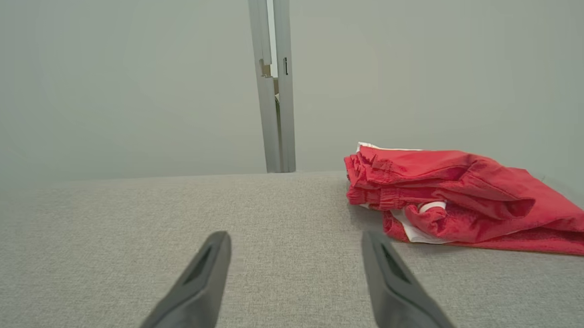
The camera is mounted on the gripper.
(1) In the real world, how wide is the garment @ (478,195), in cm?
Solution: 8.7 centimetres
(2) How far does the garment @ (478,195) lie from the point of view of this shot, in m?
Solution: 0.295 metres
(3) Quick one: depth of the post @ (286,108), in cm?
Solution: 75.9 centimetres
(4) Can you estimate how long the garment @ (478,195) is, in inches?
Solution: 8.6 inches
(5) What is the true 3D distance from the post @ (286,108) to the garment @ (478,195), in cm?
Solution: 54.3 centimetres
